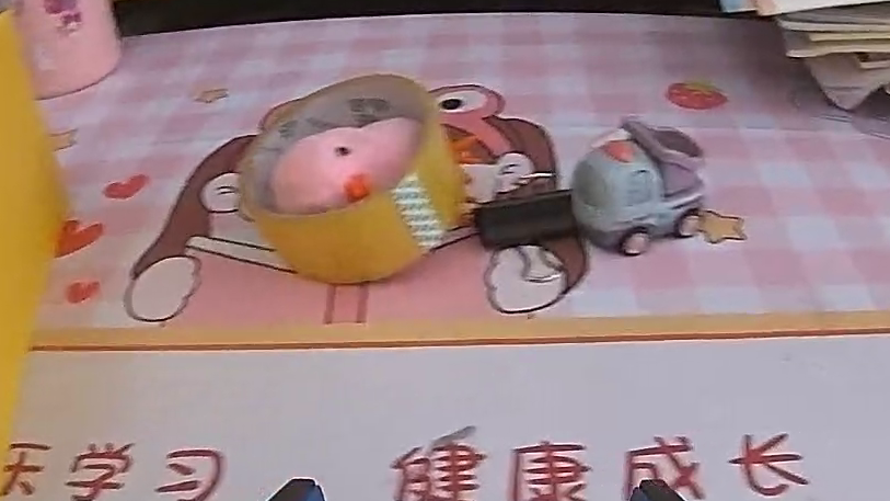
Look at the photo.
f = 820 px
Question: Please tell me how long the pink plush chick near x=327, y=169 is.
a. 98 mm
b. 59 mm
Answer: b.

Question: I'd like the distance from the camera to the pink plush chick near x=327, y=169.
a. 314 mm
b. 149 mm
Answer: a.

